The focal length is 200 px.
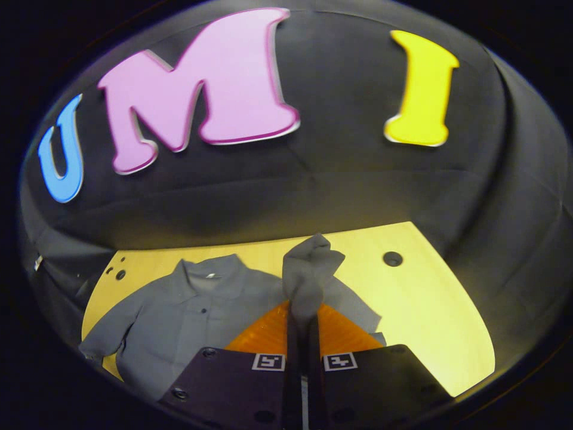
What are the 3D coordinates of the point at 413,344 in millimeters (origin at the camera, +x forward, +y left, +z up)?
(207, -222, -263)

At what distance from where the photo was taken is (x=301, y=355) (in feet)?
0.22

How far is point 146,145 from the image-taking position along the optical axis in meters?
0.25

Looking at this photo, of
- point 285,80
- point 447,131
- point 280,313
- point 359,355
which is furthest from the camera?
point 447,131

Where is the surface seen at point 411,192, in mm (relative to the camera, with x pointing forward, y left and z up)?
(411, -317, 69)

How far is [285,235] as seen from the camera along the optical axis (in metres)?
0.50

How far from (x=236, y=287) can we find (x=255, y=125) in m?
0.37

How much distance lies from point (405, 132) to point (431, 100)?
0.11 metres

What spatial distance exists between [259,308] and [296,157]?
0.33 m

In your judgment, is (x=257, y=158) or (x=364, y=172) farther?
(x=364, y=172)

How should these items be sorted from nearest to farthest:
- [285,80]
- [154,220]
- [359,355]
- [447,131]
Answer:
[359,355], [285,80], [447,131], [154,220]

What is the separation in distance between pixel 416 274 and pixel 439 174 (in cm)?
29.2

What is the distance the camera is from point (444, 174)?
0.37 metres

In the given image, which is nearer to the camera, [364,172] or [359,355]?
[359,355]

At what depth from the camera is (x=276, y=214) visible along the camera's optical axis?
0.43 m

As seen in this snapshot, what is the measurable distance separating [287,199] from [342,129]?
0.19m

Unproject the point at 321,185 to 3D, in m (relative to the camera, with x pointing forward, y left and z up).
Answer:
(0.375, -0.069, 0.067)

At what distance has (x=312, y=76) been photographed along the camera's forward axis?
0.686 feet

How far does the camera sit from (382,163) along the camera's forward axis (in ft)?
1.12

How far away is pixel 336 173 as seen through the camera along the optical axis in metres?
0.35

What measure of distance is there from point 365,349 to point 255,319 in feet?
1.00

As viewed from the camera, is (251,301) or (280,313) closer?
(280,313)

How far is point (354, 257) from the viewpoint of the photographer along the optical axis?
440 millimetres
